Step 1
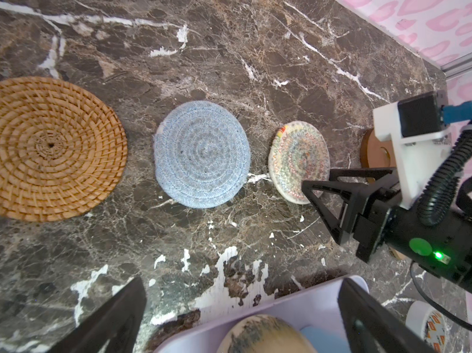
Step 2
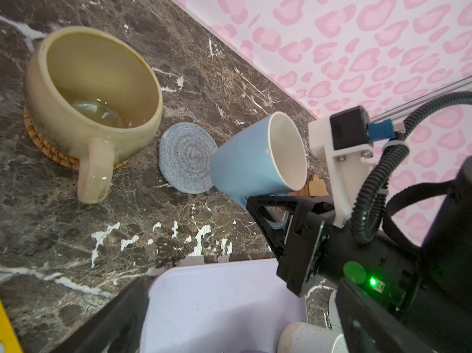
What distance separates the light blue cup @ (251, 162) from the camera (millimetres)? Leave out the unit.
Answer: 200
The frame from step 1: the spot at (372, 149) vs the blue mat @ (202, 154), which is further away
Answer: spot at (372, 149)
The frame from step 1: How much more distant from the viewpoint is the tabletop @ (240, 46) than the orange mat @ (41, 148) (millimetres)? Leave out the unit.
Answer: 91
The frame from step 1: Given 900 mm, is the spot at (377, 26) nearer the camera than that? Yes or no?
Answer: yes
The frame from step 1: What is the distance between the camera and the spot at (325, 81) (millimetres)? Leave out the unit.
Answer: 309
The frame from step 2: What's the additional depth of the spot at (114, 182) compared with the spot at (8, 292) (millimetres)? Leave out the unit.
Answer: 69
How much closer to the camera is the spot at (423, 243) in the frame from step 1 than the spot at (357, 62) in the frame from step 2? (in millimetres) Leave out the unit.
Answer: 368
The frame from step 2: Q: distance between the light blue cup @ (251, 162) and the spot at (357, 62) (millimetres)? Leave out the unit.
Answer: 535
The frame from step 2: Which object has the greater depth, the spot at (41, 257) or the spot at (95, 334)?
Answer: spot at (41, 257)
